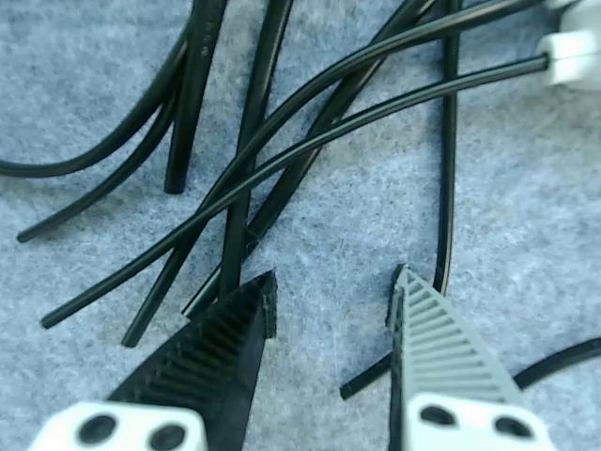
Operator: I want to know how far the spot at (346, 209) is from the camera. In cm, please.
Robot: 14.8cm
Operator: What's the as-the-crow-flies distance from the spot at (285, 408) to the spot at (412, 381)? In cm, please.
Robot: 10.0cm
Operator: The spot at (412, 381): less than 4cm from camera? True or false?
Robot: false
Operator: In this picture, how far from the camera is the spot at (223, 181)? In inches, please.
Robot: 5.2in
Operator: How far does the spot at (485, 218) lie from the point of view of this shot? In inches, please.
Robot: 5.7in
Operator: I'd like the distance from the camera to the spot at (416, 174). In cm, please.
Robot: 14.2cm
